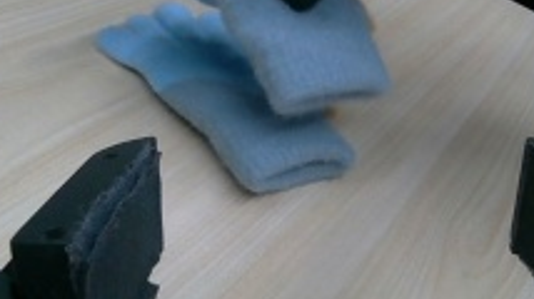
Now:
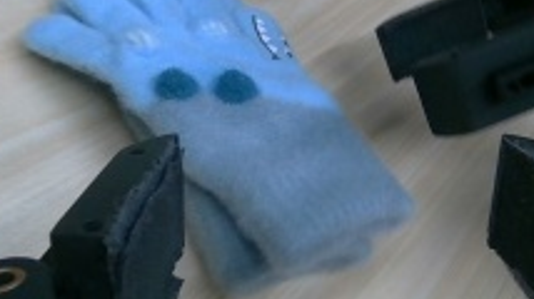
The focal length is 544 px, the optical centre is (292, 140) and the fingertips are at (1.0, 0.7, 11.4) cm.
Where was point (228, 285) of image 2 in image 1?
[250, 182]
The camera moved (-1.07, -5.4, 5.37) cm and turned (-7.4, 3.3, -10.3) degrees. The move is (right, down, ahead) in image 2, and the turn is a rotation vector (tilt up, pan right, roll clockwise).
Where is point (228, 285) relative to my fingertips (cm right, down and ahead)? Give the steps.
Same point in image 1: (250, 182)
Lens distortion: small
Corrected for the turn = (250, 182) rotated by (7.4, -3.3, 10.3) degrees = (218, 101)
Disparity in y = 101 - 285 = -184 px
Pixels from centre = 101 - 140 = -39 px
Depth = (focal length × move down - pixels from centre × move ahead) / disparity = (544 × (-5.4) - (-39) × 5.37) / (-184) = (-2937.6 - (-209.43)) / (-184) = -2728.17 / (-184) = 14.8 cm
Right of the camera = (x - centre x) × depth / focal length = (228 - 292) × 14.8 / 544 = -1.7 cm
Down from the camera = (y - centre y) × depth / focal length = (285 - 140) × 14.8 / 544 = 3.9 cm
From the fingertips = (right, down, depth) - fingertips = (-1.7, 3.9, 14.8) - (1.0, 0.7, 11.4) = (-2.7, 3.2, 3.4) cm
If I closed now, would that point be between the fingertips? no
